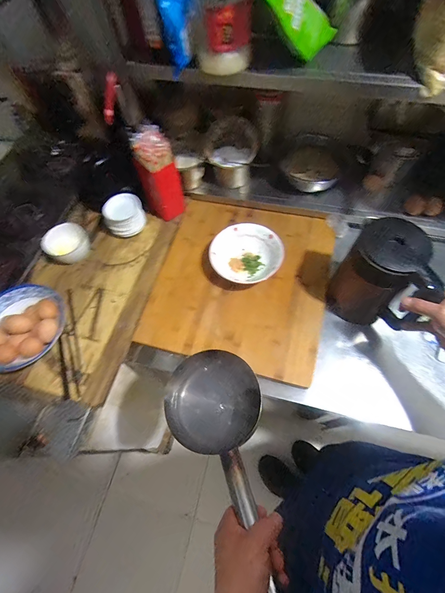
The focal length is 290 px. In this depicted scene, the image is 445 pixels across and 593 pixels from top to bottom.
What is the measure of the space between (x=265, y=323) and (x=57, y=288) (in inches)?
21.15

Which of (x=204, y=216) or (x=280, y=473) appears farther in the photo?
(x=280, y=473)

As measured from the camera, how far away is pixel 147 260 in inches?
30.49

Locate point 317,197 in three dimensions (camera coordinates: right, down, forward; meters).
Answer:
(0.272, -0.285, 0.834)

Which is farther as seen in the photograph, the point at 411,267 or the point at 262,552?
the point at 411,267

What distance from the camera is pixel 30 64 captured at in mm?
935

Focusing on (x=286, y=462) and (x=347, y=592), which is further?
(x=286, y=462)

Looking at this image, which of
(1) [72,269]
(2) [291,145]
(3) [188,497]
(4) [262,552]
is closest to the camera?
(4) [262,552]

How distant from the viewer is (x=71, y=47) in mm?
801

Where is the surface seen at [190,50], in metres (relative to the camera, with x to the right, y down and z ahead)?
(-0.062, -0.475, 0.560)

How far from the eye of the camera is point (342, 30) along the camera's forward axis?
0.609 m

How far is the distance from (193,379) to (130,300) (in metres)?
0.298

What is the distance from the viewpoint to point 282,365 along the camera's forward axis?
0.655m

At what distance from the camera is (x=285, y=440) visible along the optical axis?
1267 mm

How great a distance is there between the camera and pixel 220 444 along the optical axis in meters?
0.499

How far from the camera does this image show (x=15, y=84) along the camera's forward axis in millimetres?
1005

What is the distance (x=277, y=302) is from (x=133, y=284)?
1.209 ft

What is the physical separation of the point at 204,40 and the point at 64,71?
0.527 metres

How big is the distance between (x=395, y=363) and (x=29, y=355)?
825 mm

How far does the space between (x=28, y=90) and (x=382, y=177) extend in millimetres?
1201

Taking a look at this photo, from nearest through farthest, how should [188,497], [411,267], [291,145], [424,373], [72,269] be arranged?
[411,267]
[424,373]
[72,269]
[291,145]
[188,497]

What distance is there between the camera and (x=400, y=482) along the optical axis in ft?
1.070

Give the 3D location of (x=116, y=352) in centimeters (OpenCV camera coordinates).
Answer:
(-24.5, 13.0, 67.5)
